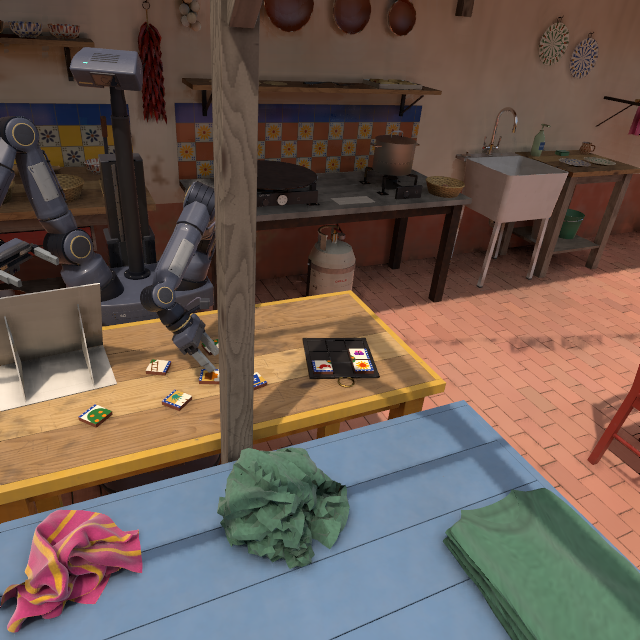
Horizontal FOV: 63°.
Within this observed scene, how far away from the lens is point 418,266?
422.9 centimetres

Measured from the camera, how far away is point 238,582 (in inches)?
37.23

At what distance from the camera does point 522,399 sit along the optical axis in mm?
2824

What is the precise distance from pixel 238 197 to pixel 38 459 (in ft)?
2.465

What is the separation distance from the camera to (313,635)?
876 mm

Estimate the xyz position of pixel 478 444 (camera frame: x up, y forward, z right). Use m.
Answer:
(-0.310, 1.304, 0.395)

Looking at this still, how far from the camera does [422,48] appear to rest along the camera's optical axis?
344.1 cm

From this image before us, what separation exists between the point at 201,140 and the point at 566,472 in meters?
2.656

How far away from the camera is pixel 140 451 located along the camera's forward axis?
1.200 metres

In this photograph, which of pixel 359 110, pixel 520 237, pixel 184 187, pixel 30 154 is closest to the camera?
pixel 30 154

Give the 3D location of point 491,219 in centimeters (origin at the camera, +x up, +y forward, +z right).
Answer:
(72.0, 375.2, 122.9)

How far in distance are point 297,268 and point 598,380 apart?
2.103 metres

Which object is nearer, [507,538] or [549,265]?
[507,538]

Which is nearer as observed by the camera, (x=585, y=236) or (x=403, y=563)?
(x=403, y=563)

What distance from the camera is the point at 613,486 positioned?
2.331 metres

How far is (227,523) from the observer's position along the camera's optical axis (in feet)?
3.282

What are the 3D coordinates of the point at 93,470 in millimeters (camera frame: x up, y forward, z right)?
(-328, 1142, -494)

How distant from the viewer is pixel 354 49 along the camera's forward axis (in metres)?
3.256

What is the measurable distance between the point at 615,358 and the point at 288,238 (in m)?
2.266

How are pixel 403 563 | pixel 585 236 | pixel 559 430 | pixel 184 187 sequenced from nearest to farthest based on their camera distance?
1. pixel 403 563
2. pixel 559 430
3. pixel 184 187
4. pixel 585 236

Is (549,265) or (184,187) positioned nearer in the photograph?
(184,187)

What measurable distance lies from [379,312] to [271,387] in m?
2.176

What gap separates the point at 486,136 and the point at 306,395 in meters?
3.323
